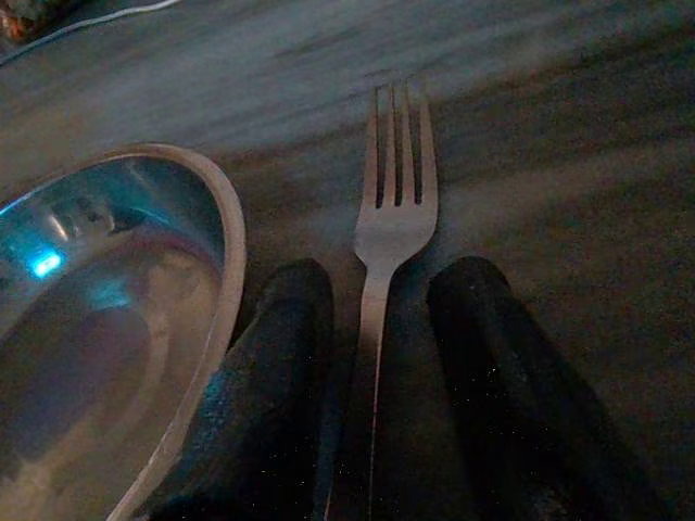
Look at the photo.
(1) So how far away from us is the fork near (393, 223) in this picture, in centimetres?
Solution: 13 cm
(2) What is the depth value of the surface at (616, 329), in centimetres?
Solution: 9 cm
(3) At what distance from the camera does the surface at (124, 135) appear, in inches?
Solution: 10 in
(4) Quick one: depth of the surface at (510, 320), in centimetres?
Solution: 8 cm
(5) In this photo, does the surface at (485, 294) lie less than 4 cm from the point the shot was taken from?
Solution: no
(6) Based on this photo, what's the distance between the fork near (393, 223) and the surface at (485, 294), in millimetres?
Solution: 44 mm
